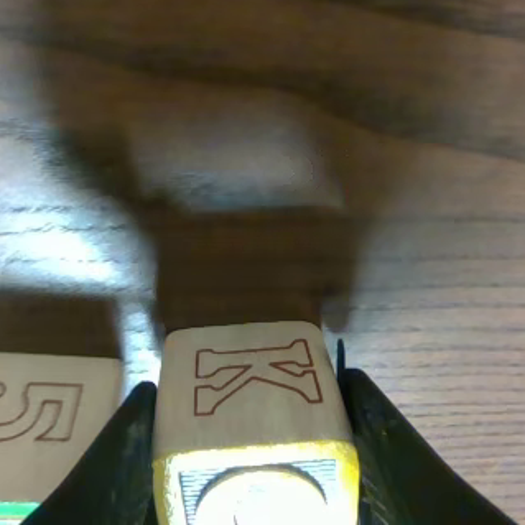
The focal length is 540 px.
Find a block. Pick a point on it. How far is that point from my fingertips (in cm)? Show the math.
Where the fingertips would meet: at (237, 422), depth ≈ 9.5 cm
Block: at (255, 464), depth ≈ 7.6 cm
Ahead = object depth − fingertip depth = 7.6 − 9.5 = -1.9 cm
Right of the fingertips ≈ 0.3 cm
Down from the fingertips ≈ -0.1 cm
Straight-line distance = √(ahead² + right² + down²) = √((-1.9)² + 0.3² + (-0.1)²) = 1.9 cm
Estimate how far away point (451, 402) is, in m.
0.116
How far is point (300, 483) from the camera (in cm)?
7.7
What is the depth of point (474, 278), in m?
0.099
